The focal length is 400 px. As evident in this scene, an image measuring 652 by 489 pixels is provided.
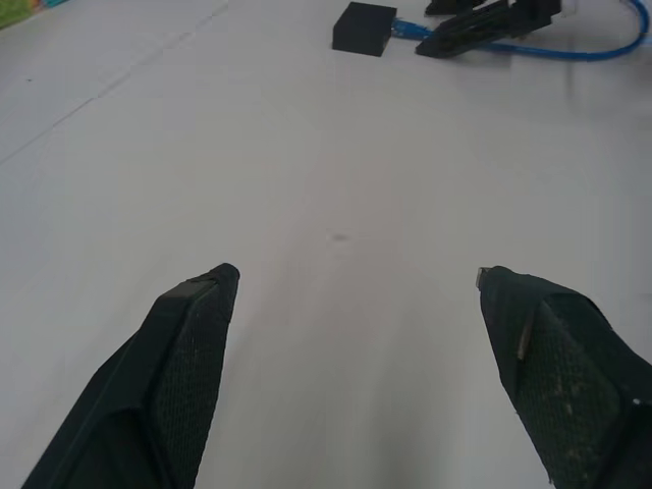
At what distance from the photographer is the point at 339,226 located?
8.93 inches

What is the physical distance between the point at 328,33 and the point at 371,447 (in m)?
0.345

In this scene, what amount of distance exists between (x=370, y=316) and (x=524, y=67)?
10.66 inches

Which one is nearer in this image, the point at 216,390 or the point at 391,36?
the point at 216,390

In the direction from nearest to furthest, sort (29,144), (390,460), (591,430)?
1. (591,430)
2. (390,460)
3. (29,144)

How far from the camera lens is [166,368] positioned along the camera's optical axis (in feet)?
0.204

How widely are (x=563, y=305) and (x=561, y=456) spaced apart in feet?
0.084

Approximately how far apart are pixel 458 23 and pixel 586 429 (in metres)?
0.326

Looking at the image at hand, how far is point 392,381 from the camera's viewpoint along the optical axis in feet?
0.546

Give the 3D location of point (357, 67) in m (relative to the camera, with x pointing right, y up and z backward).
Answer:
(0.026, 0.148, -0.332)

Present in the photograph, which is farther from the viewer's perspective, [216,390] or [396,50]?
[396,50]

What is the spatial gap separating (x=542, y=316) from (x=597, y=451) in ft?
0.073

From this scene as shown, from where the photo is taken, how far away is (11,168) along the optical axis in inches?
10.31

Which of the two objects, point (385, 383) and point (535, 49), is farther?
point (535, 49)

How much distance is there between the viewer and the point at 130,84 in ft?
1.058

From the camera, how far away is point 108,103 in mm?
306

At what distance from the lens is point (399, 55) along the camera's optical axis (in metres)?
0.342

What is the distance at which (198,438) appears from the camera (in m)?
0.075

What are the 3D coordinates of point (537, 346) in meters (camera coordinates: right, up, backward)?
(0.039, -0.019, -0.074)

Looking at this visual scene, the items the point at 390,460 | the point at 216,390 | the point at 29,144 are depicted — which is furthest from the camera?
the point at 29,144

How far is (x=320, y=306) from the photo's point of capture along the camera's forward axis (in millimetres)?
192

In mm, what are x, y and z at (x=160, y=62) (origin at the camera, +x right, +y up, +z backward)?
(-142, 157, -341)

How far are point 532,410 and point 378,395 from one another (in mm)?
95
